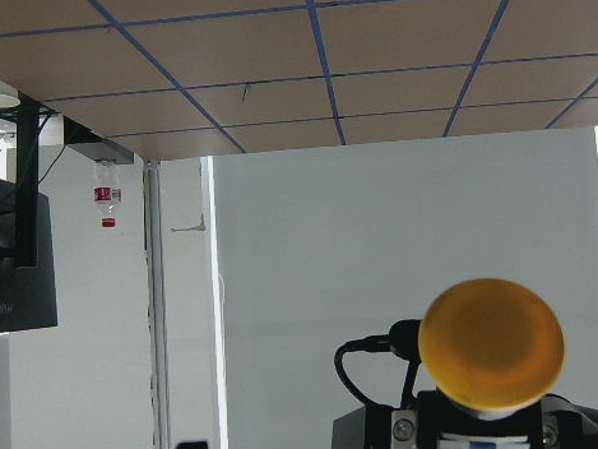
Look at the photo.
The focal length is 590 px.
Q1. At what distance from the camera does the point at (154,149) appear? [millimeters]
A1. about 1366 mm

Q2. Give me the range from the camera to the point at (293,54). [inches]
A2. about 33.8 in

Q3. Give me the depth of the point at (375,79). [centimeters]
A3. about 97.8 cm

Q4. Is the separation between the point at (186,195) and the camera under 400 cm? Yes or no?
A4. yes

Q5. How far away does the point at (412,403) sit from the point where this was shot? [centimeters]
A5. about 24.2 cm

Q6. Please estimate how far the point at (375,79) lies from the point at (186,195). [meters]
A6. about 1.860 m

